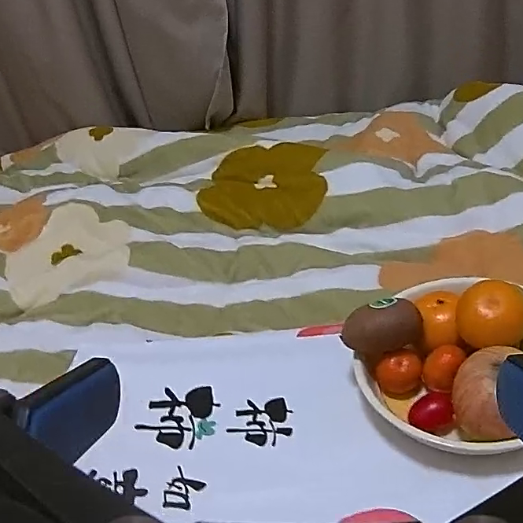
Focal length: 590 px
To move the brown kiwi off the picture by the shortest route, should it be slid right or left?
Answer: Right.
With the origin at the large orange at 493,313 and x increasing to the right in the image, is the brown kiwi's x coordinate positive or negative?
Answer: Negative.
